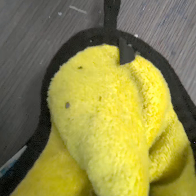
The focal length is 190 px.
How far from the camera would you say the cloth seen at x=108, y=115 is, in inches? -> 3.1in.
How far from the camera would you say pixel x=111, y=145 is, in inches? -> 2.8in.
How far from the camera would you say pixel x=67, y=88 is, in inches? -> 3.7in.
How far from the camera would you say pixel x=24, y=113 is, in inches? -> 6.0in.
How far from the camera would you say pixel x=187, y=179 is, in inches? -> 3.3in.
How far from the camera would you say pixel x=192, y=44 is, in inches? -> 5.9in.
